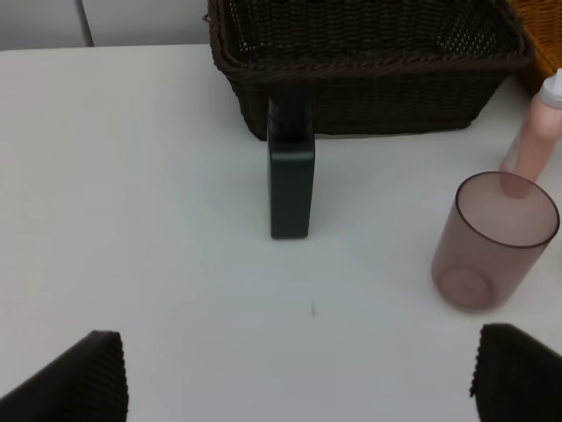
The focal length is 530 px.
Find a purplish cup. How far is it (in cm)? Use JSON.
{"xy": [496, 242], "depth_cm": 35.1}
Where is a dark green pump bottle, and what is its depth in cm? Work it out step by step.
Pixel: (291, 180)
Edges: (269, 164), (314, 164)
Apparent size = 314 - 269 = 45 px
Actual size: about 3.4 cm
Depth = focal length * actual size / apparent size = 530 * 3.4 / 45 = 40.0 cm
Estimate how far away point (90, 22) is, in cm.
64.4
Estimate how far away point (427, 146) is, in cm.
54.7
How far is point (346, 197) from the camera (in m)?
0.499
